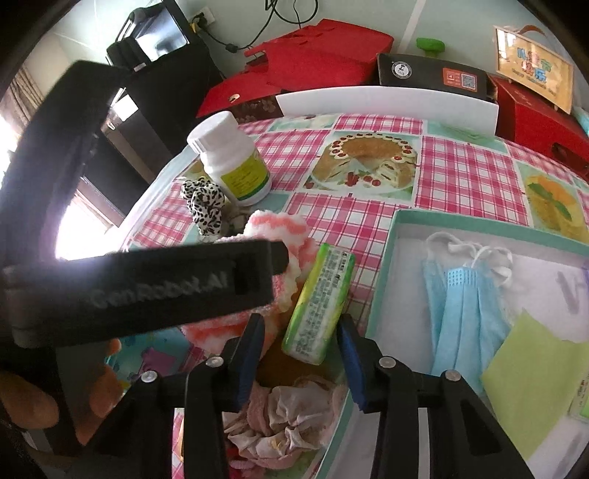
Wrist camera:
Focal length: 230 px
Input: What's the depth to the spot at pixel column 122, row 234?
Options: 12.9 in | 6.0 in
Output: 12.9 in
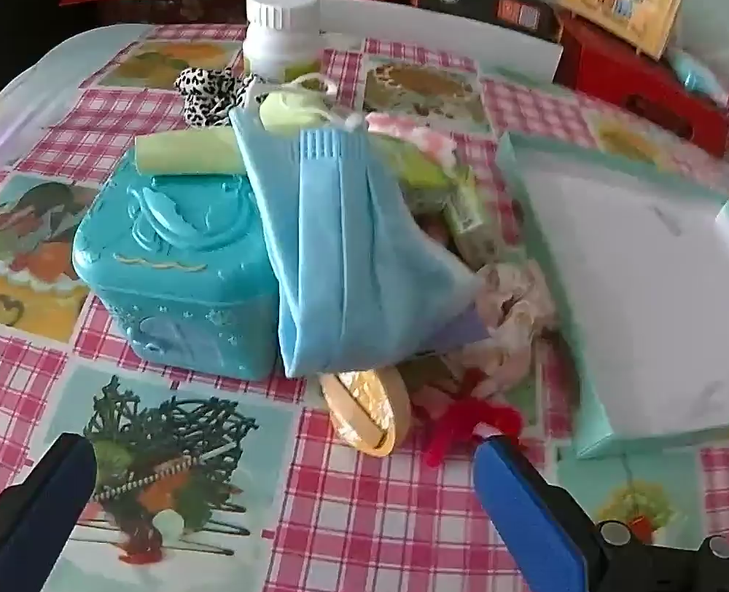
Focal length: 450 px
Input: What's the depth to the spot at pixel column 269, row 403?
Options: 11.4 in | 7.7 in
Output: 7.7 in
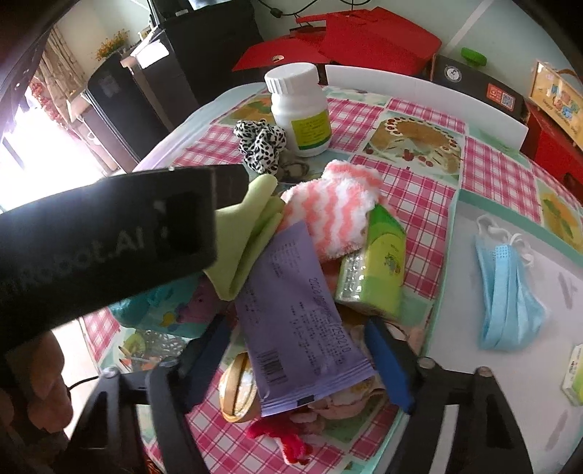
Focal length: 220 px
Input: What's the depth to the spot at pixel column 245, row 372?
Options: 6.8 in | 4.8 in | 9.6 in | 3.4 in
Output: 4.8 in
